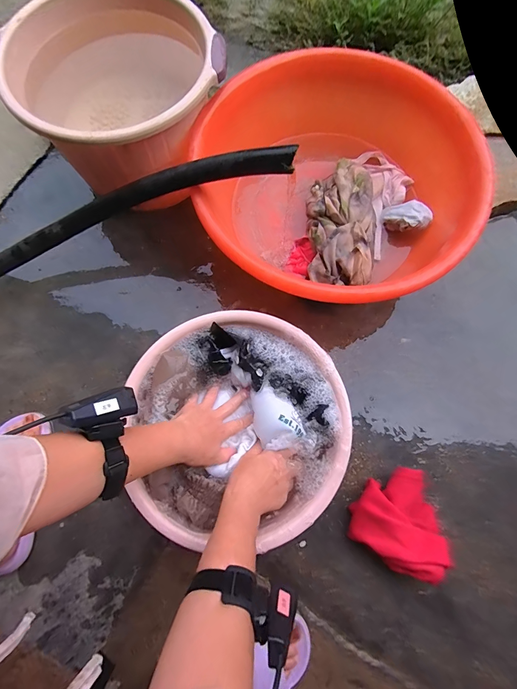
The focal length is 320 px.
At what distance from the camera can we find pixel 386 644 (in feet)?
1.72

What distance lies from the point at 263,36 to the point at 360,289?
0.95 metres

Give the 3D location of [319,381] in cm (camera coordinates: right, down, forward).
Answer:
(9.7, 5.9, 50.1)

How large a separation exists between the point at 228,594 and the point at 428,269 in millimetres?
509

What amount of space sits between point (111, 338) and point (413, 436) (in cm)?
61.4

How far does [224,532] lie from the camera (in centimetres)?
36.9

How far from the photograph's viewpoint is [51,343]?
2.047ft

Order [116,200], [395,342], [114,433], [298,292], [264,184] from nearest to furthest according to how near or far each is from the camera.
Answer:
1. [114,433]
2. [298,292]
3. [116,200]
4. [395,342]
5. [264,184]

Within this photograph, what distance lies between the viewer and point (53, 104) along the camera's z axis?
0.63 m

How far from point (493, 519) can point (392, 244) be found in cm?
57.1

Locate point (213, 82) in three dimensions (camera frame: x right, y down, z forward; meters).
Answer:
(-0.078, -0.449, 0.546)

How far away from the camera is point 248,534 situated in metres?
0.37

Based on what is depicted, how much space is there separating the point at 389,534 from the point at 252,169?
59.8 cm

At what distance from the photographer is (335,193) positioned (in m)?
0.67

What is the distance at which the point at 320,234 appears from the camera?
629 millimetres

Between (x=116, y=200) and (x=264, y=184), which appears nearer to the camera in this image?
(x=116, y=200)

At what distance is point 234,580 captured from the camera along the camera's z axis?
321 mm

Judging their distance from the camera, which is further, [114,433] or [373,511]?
[373,511]

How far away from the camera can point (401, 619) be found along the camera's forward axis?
1.745ft

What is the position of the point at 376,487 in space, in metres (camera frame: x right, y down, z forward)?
(0.203, 0.246, 0.546)

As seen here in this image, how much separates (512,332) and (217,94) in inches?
30.29

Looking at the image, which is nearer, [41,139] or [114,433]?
[114,433]

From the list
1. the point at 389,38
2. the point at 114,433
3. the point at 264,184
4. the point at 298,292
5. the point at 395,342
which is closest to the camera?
the point at 114,433
